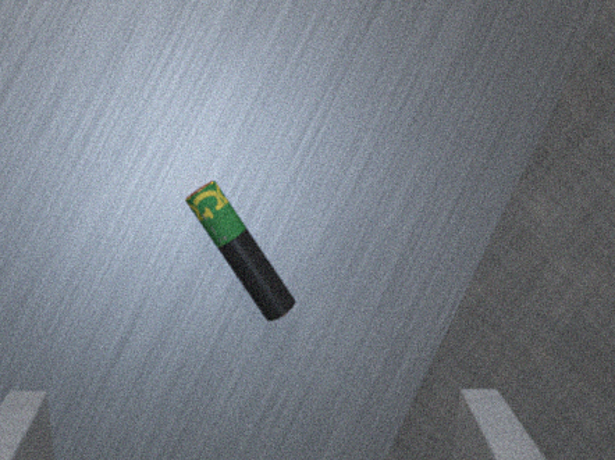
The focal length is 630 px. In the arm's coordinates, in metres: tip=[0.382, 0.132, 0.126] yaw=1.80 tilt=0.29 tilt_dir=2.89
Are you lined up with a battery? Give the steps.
Battery: pixel (241, 250)
Spot straight below the gripper: (217, 314)
Offset right in the image ≈ 0.007 m
Offset up in the image ≈ 0.021 m
Image right, in the arm's axes = (cos(yaw), sin(yaw)) = (cos(1.80), sin(1.80)) = (-0.227, 0.974)
Image up, in the arm's axes = (-sin(yaw), cos(yaw)) = (-0.974, -0.227)
Move = offset right × image right + offset up × image up = 0.007 × (-0.227, 0.974) + 0.021 × (-0.974, -0.227) = (-0.022, 0.002) m
New position = tip + move = (0.382, 0.132) + (-0.022, 0.002) = (0.360, 0.134) m
Distance to move = √((-0.022)² + 0.002²) = 0.022 m
Lined up (within 0.02 m)? 0.022 ≥ 0.02, so no
